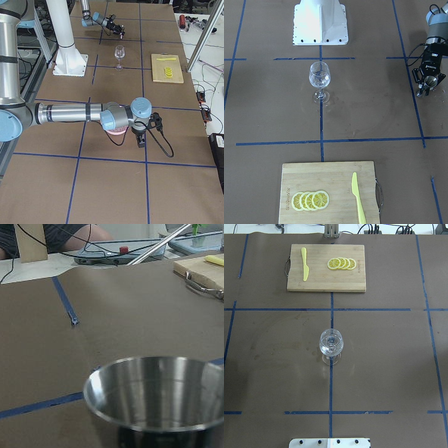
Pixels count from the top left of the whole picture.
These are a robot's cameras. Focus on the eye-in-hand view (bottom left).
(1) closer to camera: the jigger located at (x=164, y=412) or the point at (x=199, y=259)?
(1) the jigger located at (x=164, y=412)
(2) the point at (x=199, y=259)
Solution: 1
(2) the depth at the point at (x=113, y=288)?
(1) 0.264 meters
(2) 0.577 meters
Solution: 2
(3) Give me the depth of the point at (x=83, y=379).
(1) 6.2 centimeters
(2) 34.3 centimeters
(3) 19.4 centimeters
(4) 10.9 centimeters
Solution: 2
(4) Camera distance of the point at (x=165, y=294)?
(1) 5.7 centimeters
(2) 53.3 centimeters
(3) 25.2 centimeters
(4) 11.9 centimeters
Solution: 2
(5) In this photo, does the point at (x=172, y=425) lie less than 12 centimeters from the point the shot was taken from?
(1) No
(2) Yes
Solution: 1
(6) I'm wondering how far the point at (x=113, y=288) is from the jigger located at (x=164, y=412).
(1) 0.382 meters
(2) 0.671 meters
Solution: 1
